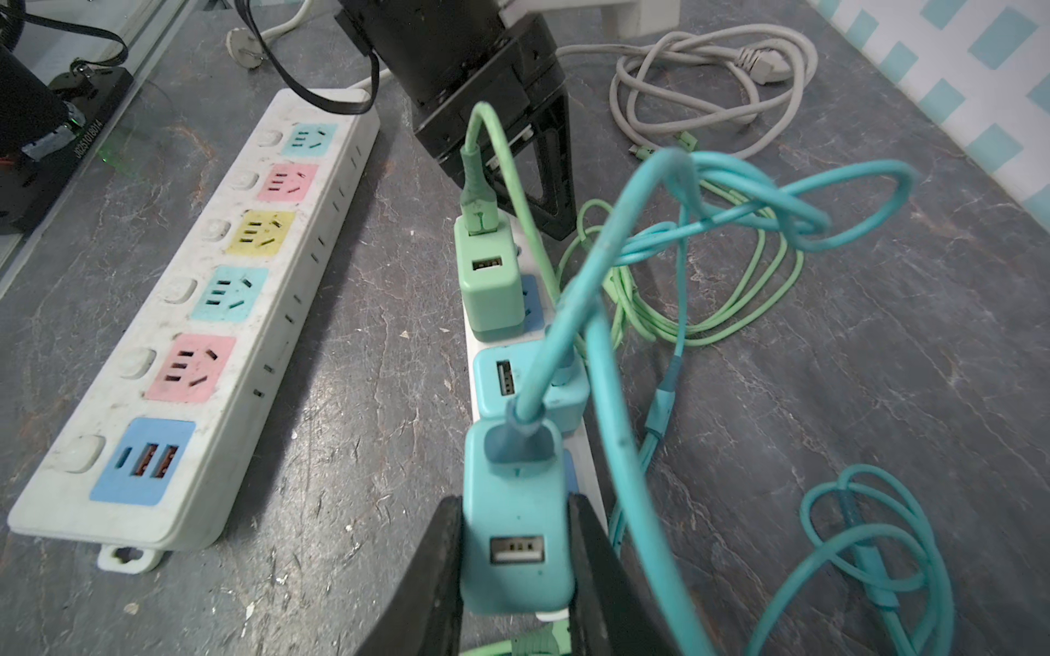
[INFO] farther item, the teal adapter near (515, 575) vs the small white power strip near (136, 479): The small white power strip.
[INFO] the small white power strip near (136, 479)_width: 3.5 inches.
